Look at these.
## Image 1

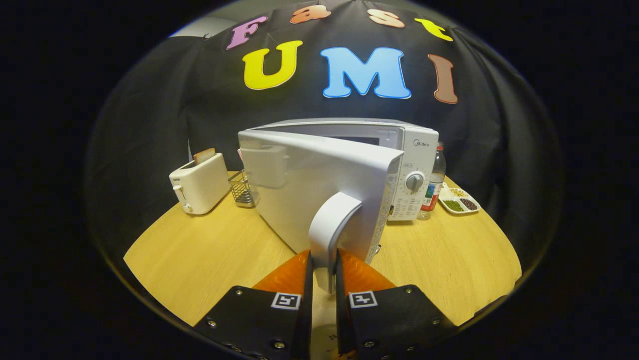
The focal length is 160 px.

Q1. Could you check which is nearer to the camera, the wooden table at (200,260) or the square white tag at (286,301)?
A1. square white tag

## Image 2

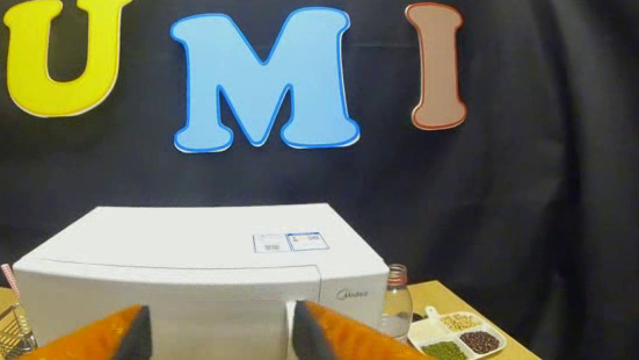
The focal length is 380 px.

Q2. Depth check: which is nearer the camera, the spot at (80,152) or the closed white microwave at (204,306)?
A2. closed white microwave at (204,306)

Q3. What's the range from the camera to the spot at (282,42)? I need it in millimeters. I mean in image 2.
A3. 678

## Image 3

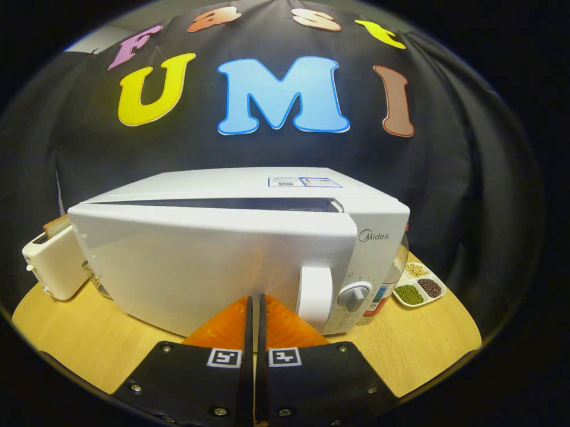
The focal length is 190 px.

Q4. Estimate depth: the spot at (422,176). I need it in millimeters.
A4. 516

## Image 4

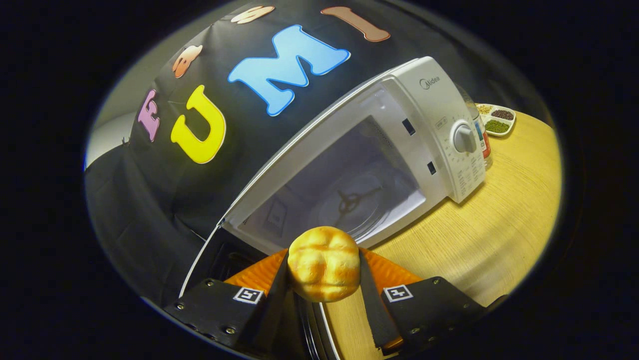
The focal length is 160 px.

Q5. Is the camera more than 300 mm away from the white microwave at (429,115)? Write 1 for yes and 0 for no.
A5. 0

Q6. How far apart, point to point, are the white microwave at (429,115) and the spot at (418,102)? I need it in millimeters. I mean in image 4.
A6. 19

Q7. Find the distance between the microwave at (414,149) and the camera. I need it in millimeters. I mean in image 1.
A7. 255

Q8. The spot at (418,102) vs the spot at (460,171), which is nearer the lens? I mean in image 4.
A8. spot at (418,102)

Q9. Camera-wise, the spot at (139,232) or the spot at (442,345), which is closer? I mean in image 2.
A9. spot at (139,232)

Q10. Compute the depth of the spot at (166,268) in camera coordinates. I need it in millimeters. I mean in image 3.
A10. 132

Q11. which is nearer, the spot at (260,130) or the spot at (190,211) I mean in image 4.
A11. spot at (260,130)

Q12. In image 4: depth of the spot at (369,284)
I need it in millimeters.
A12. 79

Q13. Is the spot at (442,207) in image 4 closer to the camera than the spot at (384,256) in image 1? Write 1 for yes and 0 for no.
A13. 1

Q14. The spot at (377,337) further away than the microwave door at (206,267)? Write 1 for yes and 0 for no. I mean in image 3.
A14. 1

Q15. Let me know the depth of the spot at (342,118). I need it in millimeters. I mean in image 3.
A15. 461

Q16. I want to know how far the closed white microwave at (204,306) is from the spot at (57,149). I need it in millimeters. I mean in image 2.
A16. 553

